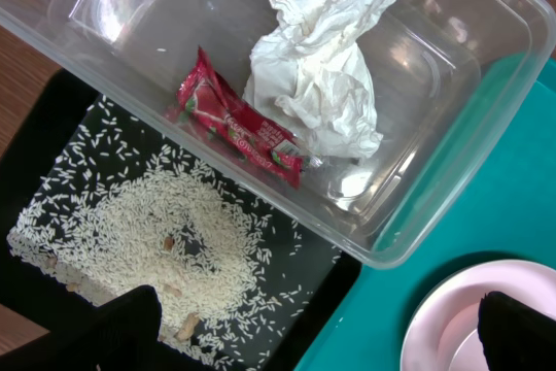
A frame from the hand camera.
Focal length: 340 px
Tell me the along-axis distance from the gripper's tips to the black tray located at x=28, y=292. About 14.5 centimetres.
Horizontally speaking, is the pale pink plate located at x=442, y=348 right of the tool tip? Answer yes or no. Yes.
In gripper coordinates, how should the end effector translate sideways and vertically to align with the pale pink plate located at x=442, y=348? 11.4 centimetres to the right, then 20.2 centimetres down.
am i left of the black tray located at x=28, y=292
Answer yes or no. No.
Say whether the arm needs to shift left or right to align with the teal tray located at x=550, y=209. Right.
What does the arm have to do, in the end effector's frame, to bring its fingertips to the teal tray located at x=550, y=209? 21.3 centimetres to the right, then 8.3 centimetres down, then 19.8 centimetres forward.
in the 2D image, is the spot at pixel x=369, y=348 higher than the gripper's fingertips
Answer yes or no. No.
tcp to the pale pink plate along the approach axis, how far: About 14.2 centimetres.
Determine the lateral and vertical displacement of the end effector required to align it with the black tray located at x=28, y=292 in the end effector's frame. 25.3 centimetres to the left, then 13.5 centimetres down.
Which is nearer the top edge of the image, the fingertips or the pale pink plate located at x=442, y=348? The fingertips.
